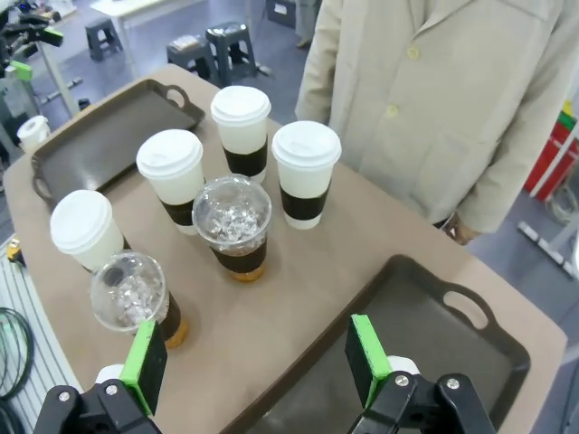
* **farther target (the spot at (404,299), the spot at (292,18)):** The spot at (292,18)
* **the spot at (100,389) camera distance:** 7.5cm
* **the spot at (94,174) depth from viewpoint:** 60.4cm
